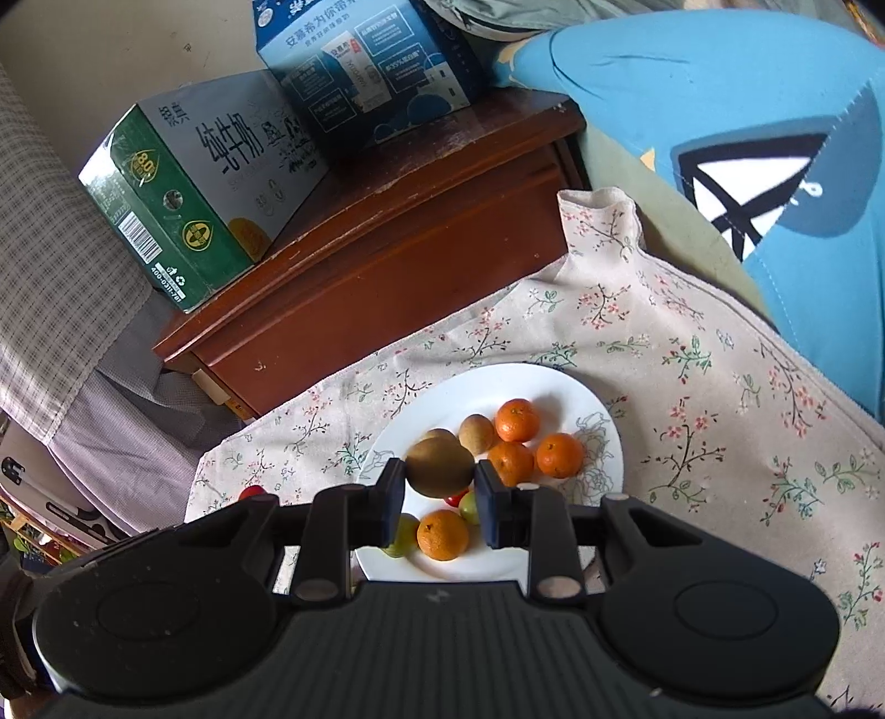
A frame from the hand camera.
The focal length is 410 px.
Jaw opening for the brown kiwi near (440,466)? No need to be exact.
It's about 2 cm across.

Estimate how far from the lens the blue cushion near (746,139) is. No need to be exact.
Roughly 11 cm from the viewpoint.

